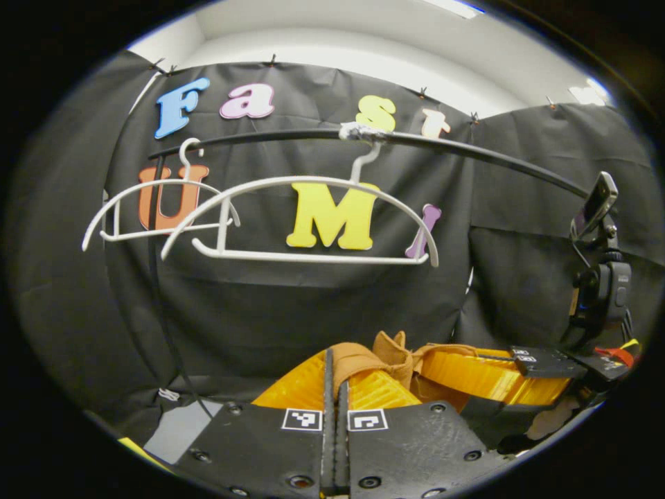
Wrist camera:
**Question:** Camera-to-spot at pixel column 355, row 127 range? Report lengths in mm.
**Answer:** It's about 226 mm away.

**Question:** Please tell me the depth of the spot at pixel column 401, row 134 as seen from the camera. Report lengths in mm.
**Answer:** The depth is 221 mm.

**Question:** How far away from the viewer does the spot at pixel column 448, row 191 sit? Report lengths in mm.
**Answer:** Estimated at 885 mm.

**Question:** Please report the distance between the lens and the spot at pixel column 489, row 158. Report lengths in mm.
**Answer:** Its depth is about 198 mm.

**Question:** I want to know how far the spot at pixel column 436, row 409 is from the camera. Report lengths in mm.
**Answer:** Close to 57 mm.

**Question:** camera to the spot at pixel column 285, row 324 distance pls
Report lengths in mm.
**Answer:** 787 mm, roughly.

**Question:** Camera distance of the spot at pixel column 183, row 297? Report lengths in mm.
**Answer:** 668 mm.

